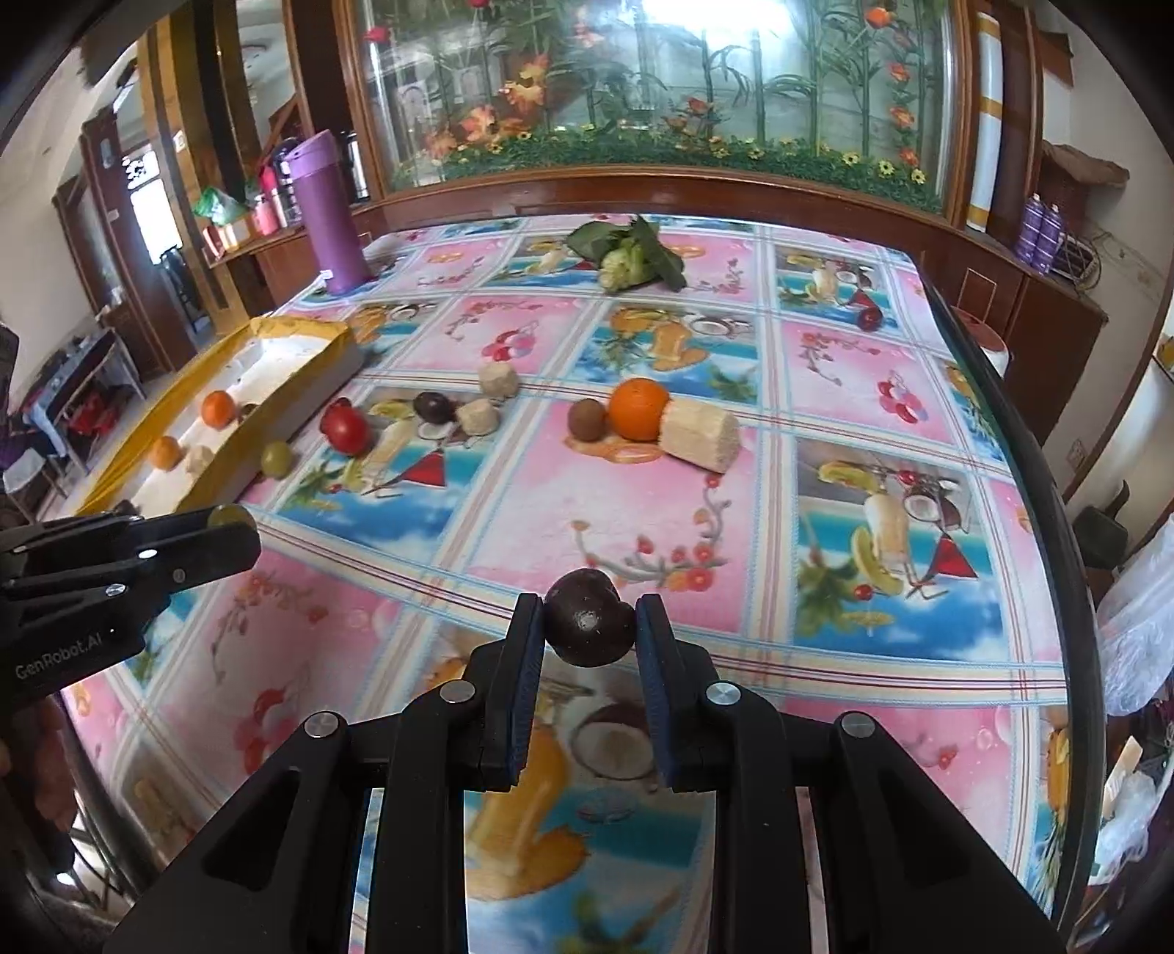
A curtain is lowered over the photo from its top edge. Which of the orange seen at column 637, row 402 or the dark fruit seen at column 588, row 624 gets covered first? The orange.
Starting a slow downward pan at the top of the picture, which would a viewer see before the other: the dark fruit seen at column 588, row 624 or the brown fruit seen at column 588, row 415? The brown fruit.
